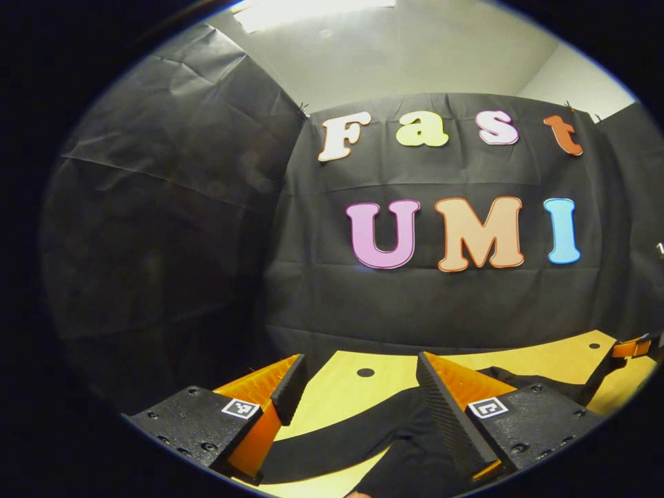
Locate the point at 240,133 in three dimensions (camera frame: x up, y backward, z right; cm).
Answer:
(44.8, -61.6, -33.6)

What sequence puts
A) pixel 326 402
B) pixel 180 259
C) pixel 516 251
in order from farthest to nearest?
pixel 516 251
pixel 180 259
pixel 326 402

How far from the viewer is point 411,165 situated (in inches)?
30.14

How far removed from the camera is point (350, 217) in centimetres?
88.9

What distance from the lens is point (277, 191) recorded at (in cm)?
97.3

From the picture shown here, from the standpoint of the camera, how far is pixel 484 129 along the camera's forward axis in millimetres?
599

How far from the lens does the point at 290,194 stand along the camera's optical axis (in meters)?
1.040

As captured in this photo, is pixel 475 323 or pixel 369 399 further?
pixel 475 323

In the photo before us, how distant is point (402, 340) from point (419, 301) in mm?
196

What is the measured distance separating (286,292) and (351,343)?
0.380 metres

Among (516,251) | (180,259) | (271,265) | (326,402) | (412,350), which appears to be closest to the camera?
(326,402)

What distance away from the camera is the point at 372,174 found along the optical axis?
85.1 cm

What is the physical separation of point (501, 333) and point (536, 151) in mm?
827

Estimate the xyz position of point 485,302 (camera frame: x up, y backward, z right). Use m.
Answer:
(-0.215, -0.602, 0.523)

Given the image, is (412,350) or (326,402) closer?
(326,402)

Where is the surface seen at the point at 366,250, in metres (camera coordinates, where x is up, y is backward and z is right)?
(-0.005, -0.844, 0.133)

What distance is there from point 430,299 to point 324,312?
0.447 m

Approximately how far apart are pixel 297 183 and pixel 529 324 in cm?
124.8

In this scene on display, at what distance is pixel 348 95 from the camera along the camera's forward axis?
1002mm

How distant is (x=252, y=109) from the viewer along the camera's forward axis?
2.057 feet

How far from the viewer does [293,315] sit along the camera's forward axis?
0.941 m

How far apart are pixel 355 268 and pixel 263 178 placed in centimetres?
56.0
